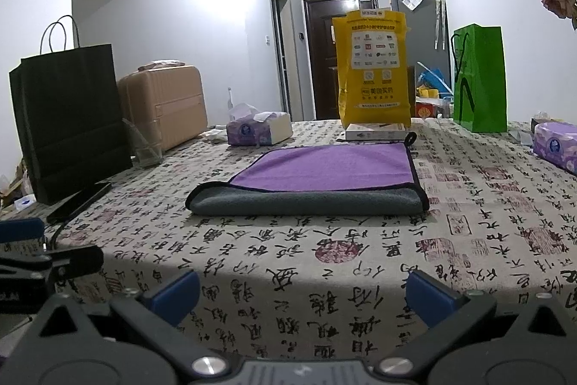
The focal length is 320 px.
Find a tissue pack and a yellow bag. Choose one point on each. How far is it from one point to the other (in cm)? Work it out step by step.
Tissue pack: at (264, 128), depth ≈ 71.9 cm
Yellow bag: at (371, 37), depth ≈ 68.7 cm
Offset in the image plane ≈ 33.9 cm
Depth offset = 71.9 - 68.7 = 3.2 cm
Total distance = sqrt(offset in the image plane^2 + depth offset^2) = sqrt(33.9^2 + 3.2^2) = 34.1 cm
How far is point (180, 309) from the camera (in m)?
0.110
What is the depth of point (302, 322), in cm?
26.2
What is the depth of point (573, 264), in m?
0.209
